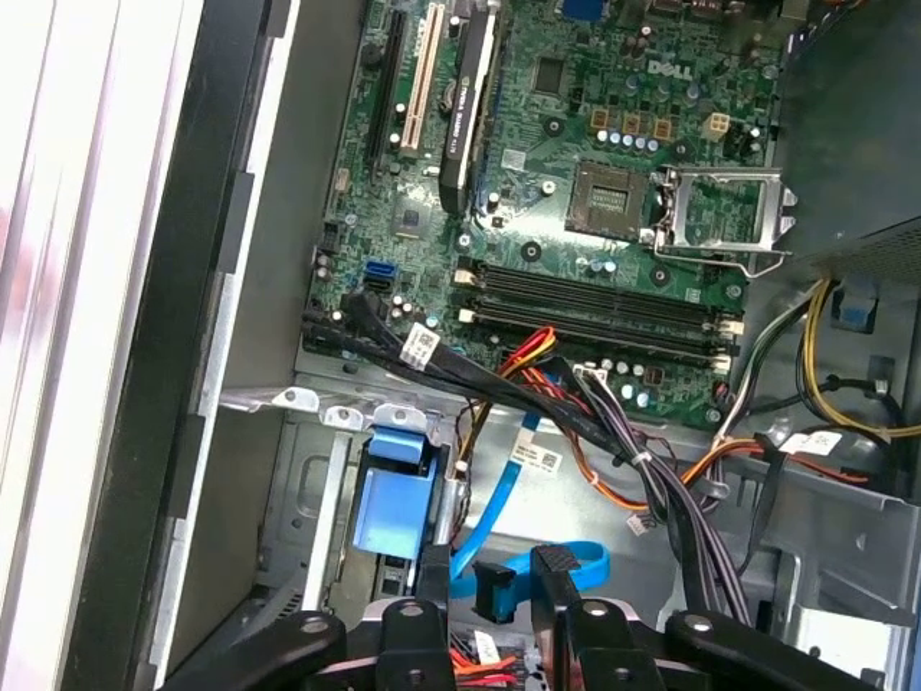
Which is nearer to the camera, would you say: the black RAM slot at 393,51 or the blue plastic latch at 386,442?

The blue plastic latch

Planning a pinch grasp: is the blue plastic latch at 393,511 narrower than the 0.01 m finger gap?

Nope

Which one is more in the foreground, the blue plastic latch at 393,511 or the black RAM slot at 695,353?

The blue plastic latch

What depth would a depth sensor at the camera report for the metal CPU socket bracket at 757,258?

Approx. 0.307 m

